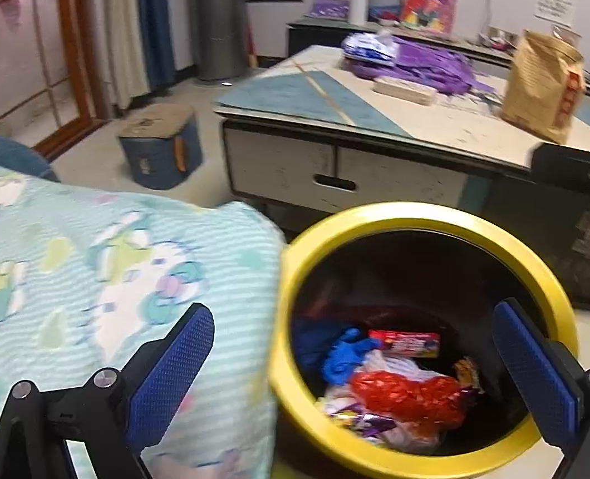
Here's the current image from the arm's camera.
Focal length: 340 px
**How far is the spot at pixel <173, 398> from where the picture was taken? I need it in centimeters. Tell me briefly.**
I'd say 8.6 cm.

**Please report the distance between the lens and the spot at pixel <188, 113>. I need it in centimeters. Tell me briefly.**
Looks like 123.4 cm.

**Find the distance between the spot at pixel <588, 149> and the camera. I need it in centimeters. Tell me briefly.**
Somewhere near 62.4 cm.

